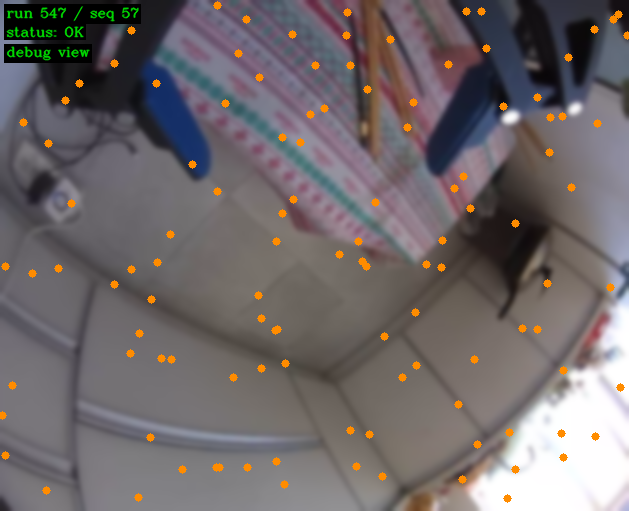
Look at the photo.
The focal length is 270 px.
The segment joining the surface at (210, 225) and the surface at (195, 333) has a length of 32.6 cm.
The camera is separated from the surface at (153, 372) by 43.4 cm.
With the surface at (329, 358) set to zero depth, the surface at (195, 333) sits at -49.6 cm.
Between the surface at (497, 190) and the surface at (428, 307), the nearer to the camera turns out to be the surface at (497, 190).
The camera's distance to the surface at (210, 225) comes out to 60.3 cm.
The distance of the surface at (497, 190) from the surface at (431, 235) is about 61.1 cm.
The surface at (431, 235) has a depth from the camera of 54.2 cm.
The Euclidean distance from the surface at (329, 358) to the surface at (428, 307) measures 52.5 cm.
